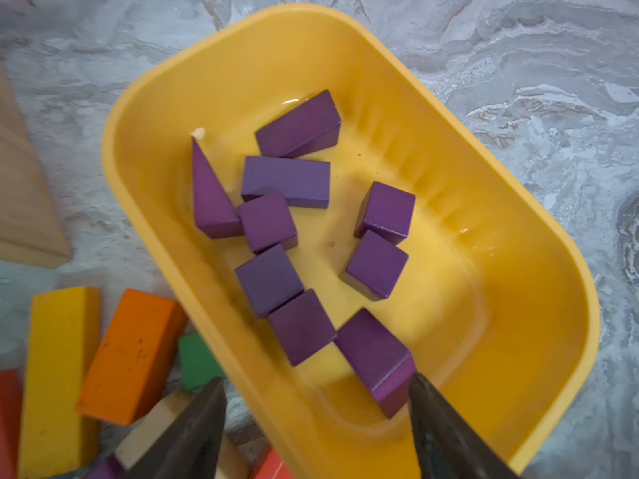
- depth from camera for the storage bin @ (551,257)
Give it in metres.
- 0.141 m
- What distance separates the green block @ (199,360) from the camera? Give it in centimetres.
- 15.6 cm
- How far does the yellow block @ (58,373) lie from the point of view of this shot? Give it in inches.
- 5.9 in
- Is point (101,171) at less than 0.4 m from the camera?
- yes
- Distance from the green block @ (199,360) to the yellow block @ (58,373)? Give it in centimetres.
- 7.6 cm
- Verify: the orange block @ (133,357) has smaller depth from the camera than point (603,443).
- yes
